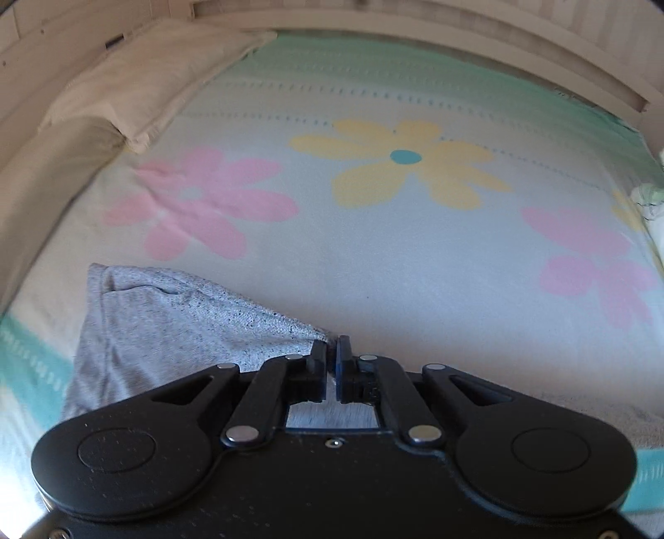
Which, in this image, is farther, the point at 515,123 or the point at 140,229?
the point at 515,123

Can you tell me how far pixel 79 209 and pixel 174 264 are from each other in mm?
265

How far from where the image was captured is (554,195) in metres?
0.408

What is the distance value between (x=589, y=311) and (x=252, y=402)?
40.1 centimetres

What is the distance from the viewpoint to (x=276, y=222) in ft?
1.194

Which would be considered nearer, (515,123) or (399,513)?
(399,513)

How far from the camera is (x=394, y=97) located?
0.551 meters

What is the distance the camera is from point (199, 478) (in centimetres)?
4.5

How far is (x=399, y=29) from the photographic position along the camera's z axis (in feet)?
2.346

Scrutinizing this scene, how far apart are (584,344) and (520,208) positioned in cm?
21.7

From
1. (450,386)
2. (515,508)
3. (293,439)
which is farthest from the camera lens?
(450,386)

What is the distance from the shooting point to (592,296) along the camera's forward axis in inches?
11.92

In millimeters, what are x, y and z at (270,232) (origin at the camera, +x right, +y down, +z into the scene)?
(-76, -49, 356)

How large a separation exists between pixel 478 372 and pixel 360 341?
113mm

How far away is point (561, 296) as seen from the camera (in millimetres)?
303

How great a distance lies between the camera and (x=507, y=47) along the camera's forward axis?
64.2 cm

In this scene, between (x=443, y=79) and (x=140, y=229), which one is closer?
(x=140, y=229)

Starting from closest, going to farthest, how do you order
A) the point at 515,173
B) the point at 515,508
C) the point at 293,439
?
1. the point at 515,508
2. the point at 293,439
3. the point at 515,173

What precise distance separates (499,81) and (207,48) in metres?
0.816

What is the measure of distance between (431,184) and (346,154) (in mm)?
134

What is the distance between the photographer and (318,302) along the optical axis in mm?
292

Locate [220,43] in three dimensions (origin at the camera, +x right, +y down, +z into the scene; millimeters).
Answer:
(-326, -657, 654)

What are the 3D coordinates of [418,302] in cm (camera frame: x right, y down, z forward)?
(7.9, 2.7, 29.2)
